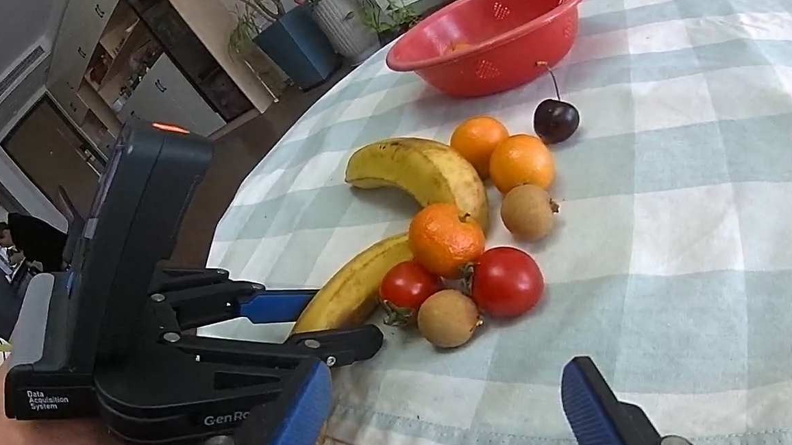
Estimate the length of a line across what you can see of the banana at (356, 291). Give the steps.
True span ≈ 2.9 cm
Endpoints: (336, 272), (375, 309)
Apparent span = sqrt((375 - 336)^2 + (309 - 272)^2) = 54 px
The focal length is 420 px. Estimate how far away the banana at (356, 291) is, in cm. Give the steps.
Depth = focal length * true span / apparent span = 420 * 2.9 / 54 = 22.6 cm
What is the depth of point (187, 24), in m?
2.36
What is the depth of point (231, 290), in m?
0.20
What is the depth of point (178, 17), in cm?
232.3
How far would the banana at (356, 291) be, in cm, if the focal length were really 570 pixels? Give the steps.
Depth = focal length * true span / apparent span = 570 * 2.9 / 54 = 30.6 cm
